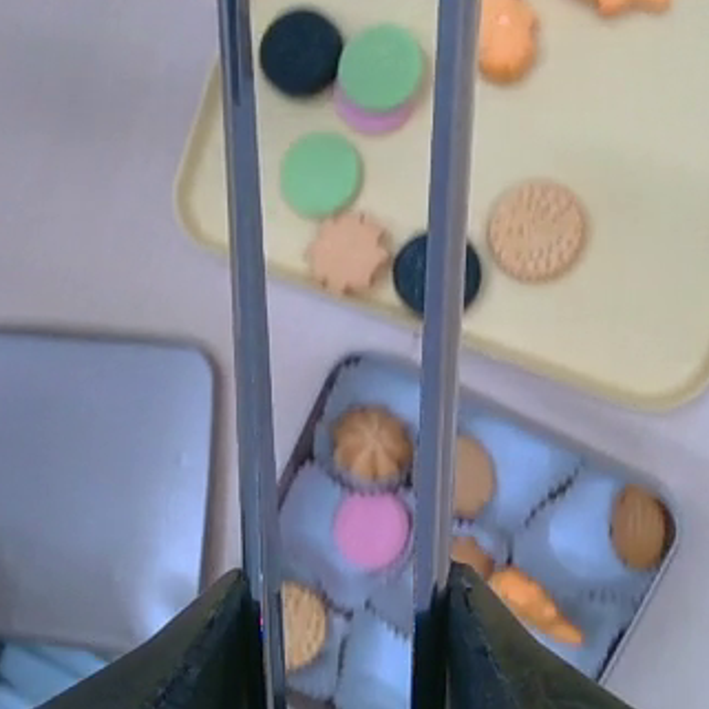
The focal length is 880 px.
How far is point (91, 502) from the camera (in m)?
0.52
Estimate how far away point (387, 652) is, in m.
0.46
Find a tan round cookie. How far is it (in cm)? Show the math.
Pixel: (537, 228)
Endpoints: (537, 180), (537, 281)
Apparent size = 281 − 180 = 101 px
Actual size ≈ 5.0 cm
Distance from the camera = focal length × actual size / apparent size = 880 × 5.0 / 101 = 43.6 cm
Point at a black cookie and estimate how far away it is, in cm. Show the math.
Pixel: (301, 45)
Endpoints: (301, 9), (301, 96)
Apparent size = 96 − 9 = 87 px
Actual size ≈ 4.5 cm
Distance from the camera = focal length × actual size / apparent size = 880 × 4.5 / 87 = 45.5 cm
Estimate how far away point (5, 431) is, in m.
0.53
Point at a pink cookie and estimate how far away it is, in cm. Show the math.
Pixel: (369, 522)
Endpoints: (371, 495), (371, 570)
Apparent size = 570 − 495 = 75 px
Actual size ≈ 4.0 cm
Distance from the camera = focal length × actual size / apparent size = 880 × 4.0 / 75 = 46.9 cm
